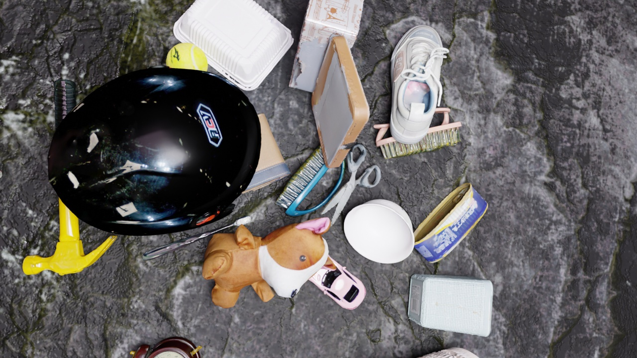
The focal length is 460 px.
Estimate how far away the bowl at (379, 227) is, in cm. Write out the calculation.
Edge pixels: (344, 231), (413, 231)
Real span across the line of sight ≈ 11.5 cm
Span in pixels = 413 - 344 = 69 px
Depth = focal length · real span / span in pixels = 460 · 11.5 / 69 = 76.7 cm
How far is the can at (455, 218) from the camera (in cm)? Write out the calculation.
Edge pixels: (478, 192), (420, 253)
Real span across the line of sight ≈ 14.4 cm
Span in pixels = √((478 - 420)² + (253 - 192)²) = 84 px
Depth = focal length · real span / span in pixels = 460 · 14.4 / 84 = 78.9 cm
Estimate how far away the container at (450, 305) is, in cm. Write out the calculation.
Edge pixels: (408, 307), (492, 307)
Real span across the line of sight ≈ 14.0 cm
Span in pixels = 492 - 408 = 84 px
Depth = focal length · real span / span in pixels = 460 · 14.0 / 84 = 76.7 cm
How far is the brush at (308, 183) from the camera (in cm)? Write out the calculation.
Edge pixels: (344, 159), (296, 216)
Real span across the line of sight ≈ 12.3 cm
Span in pixels = √((344 - 296)² + (216 - 159)²) = 75 px
Depth = focal length · real span / span in pixels = 460 · 12.3 / 75 = 75.4 cm
